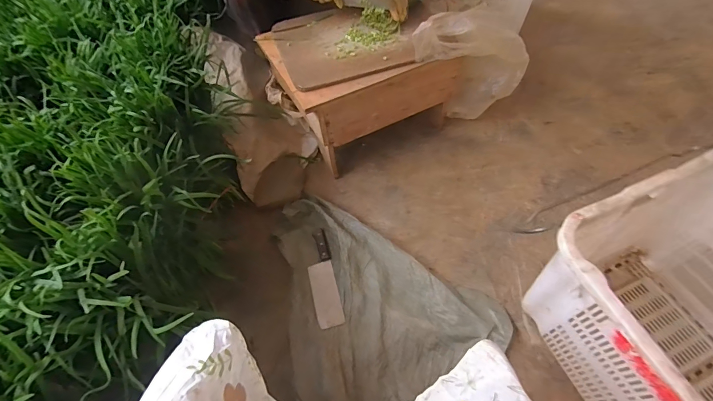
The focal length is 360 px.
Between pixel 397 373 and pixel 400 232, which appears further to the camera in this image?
pixel 400 232

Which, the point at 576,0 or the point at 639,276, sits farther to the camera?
the point at 576,0

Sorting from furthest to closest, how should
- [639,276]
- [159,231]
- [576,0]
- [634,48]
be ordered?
[576,0] > [634,48] > [639,276] > [159,231]

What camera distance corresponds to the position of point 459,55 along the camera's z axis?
0.938m

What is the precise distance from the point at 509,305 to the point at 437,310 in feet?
0.596

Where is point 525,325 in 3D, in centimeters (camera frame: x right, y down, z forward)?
(40.8, 30.3, 85.7)

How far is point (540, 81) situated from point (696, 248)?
0.751 meters

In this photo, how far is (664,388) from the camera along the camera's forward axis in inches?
20.57

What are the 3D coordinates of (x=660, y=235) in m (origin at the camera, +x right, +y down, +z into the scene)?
(0.761, 0.086, 0.878)

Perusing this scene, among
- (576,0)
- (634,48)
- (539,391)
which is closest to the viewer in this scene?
(539,391)

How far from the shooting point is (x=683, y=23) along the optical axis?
143.4 centimetres

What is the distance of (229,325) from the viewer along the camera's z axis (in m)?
0.513

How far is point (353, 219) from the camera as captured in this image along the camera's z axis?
1.009 meters

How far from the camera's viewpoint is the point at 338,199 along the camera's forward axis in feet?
3.493

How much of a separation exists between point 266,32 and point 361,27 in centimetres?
27.5

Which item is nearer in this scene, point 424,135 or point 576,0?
point 424,135

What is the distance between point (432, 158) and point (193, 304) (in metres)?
0.792

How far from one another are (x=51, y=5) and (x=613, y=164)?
5.290ft

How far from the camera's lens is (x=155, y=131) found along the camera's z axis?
71.7cm

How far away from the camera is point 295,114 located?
1.038m

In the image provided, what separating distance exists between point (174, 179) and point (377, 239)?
0.505m

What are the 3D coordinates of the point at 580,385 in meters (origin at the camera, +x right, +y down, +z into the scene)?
(0.473, 0.390, 0.748)

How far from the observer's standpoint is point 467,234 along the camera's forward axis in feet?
3.233
